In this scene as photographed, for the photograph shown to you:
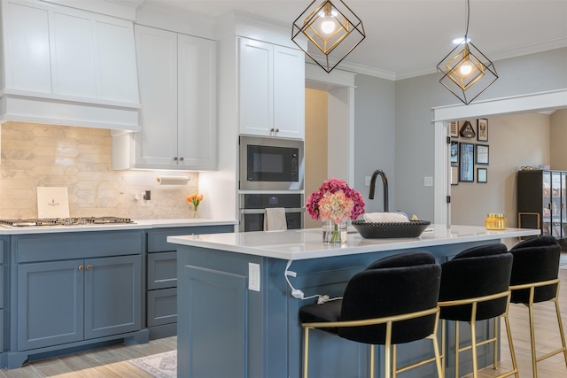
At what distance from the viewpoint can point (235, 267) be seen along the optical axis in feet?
7.92

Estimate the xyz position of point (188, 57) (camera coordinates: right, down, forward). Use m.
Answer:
(-0.81, -1.13, 4.54)

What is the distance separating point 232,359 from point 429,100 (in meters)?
4.68

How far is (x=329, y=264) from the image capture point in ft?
8.11

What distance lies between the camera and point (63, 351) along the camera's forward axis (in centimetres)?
365

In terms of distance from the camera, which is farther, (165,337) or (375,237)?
(165,337)

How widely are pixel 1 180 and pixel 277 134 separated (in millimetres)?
2242

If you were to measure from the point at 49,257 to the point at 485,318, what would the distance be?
8.85 feet

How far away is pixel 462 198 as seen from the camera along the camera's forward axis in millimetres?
8391

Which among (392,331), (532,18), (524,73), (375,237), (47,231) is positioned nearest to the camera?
(392,331)

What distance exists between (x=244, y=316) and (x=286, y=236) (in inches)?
25.7

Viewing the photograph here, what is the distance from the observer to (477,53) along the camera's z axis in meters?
5.76

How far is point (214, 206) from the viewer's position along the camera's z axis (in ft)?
15.5

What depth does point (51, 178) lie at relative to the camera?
161 inches

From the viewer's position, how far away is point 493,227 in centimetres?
352

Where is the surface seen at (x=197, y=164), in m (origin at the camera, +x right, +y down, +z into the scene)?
(-0.74, -0.21, 4.57)

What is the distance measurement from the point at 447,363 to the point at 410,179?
3.52 meters

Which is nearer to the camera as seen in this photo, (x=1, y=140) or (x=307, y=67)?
(x=1, y=140)

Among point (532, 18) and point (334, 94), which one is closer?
point (532, 18)

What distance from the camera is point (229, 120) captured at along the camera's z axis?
4582 mm

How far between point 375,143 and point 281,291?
4.38 m

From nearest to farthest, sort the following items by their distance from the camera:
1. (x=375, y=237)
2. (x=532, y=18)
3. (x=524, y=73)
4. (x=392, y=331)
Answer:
(x=392, y=331) → (x=375, y=237) → (x=532, y=18) → (x=524, y=73)

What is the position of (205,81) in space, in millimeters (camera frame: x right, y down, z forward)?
(-678, -946, 4652)
